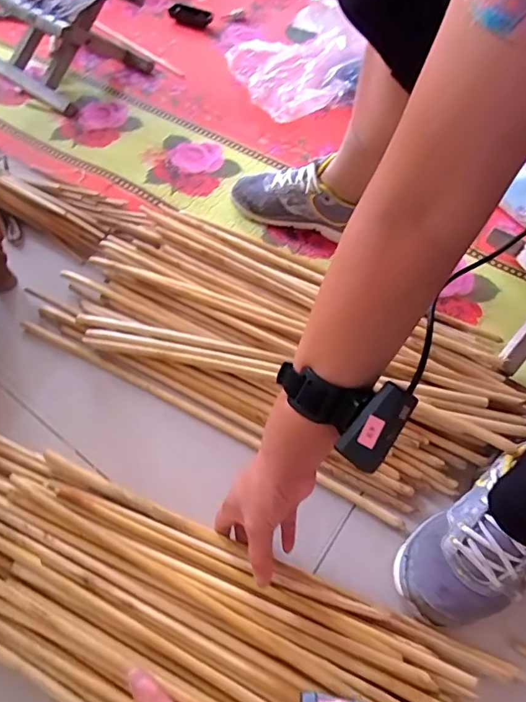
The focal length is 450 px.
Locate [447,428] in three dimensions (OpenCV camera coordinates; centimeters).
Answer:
(20.8, 8.9, 55.7)

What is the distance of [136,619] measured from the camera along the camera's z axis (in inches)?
15.75

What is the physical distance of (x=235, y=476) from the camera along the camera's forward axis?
21.02 inches

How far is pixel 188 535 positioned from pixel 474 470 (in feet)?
1.127

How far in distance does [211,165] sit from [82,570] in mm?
683

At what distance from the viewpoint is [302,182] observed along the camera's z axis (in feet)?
2.312

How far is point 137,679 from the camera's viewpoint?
0.358m

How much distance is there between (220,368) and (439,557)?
30.8 cm

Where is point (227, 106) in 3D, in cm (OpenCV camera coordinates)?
(-8.0, -50.4, 92.9)

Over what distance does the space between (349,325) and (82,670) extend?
366 mm

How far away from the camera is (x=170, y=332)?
58.1cm

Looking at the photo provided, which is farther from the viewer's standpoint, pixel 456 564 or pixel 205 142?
pixel 205 142

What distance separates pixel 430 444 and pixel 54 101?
2.994 feet

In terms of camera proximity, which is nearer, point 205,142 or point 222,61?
point 205,142

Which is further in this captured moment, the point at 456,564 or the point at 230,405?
the point at 230,405

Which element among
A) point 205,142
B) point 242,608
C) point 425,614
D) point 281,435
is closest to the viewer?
point 281,435

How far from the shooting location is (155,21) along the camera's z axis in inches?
42.44

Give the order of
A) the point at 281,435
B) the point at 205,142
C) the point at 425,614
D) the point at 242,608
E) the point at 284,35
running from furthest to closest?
the point at 284,35
the point at 205,142
the point at 425,614
the point at 242,608
the point at 281,435

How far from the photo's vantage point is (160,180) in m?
0.777

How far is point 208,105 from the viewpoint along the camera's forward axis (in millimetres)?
931

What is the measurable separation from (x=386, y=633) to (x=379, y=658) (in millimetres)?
26

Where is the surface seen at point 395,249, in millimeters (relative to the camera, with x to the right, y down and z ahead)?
(87, -69, 319)

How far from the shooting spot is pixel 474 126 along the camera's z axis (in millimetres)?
274
